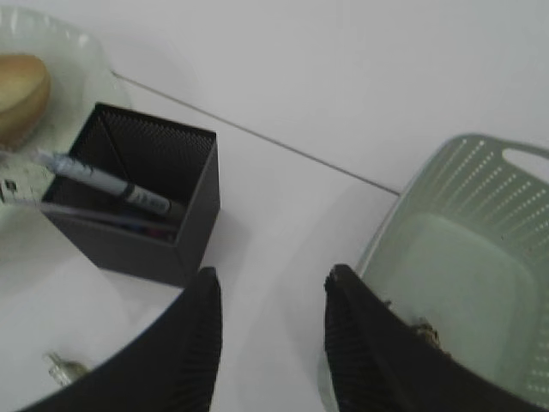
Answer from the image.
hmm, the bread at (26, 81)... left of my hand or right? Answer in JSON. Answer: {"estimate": "left"}
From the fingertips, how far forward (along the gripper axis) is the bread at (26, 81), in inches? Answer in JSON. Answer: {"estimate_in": 9}
